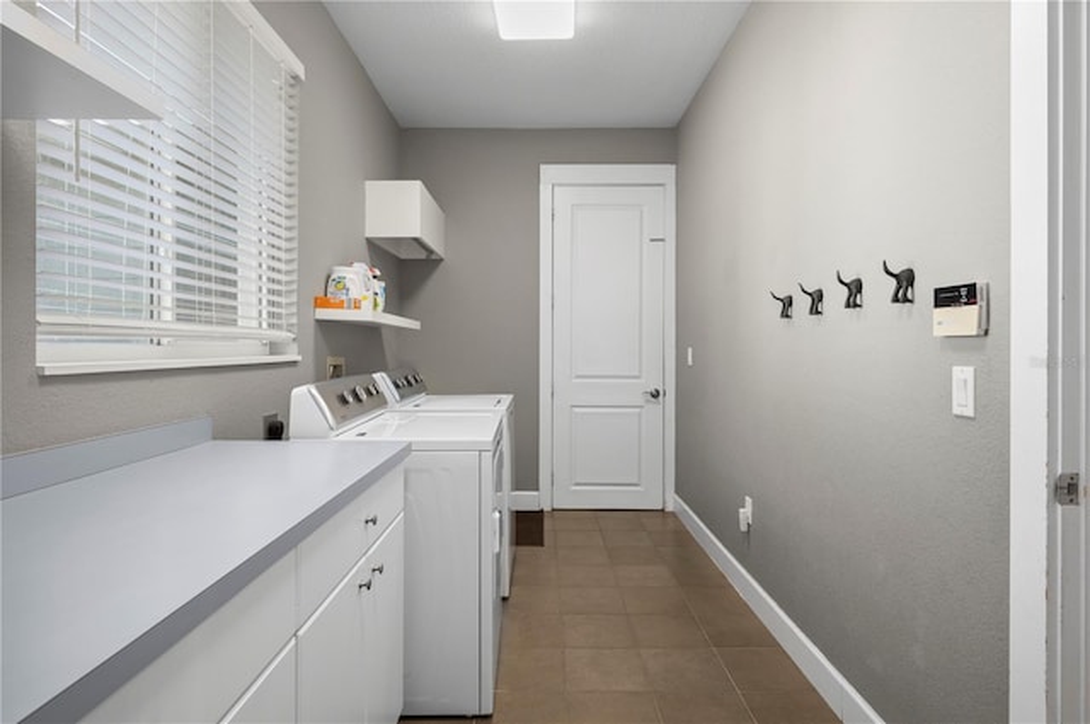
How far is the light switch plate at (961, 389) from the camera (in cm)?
127.1
